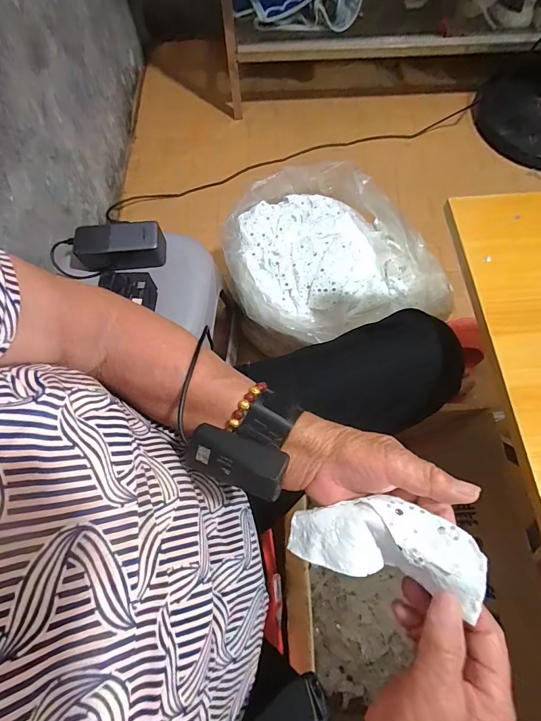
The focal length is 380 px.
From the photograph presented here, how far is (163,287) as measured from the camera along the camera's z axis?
0.61 meters

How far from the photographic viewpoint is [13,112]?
2.058 feet

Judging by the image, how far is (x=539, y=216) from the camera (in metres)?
0.38

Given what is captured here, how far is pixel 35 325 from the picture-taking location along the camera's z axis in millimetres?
220

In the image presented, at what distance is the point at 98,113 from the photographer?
36.05 inches

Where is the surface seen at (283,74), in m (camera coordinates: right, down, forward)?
(0.036, -0.836, 1.100)

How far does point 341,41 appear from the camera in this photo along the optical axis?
956mm

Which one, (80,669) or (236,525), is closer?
(80,669)

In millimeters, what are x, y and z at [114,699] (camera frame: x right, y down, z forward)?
(-70, 153, 170)

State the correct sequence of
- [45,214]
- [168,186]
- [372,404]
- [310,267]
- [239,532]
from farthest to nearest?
[168,186]
[45,214]
[310,267]
[372,404]
[239,532]

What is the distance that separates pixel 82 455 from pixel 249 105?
3.975ft

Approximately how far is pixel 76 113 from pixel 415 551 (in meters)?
1.02

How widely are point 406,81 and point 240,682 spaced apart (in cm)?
137.8

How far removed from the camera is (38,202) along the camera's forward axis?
701 mm

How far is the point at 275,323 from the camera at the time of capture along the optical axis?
24.56 inches

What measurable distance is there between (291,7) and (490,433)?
106.7cm

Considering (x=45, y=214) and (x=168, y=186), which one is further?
(x=168, y=186)

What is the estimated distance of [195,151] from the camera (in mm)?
1062

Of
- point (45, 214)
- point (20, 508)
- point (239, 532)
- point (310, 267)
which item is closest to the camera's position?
point (20, 508)

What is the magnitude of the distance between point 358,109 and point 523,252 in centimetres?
89.3

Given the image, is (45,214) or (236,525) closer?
(236,525)

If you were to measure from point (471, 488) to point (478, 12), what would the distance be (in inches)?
46.47

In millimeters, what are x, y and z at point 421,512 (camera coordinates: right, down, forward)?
(108, 109, 270)
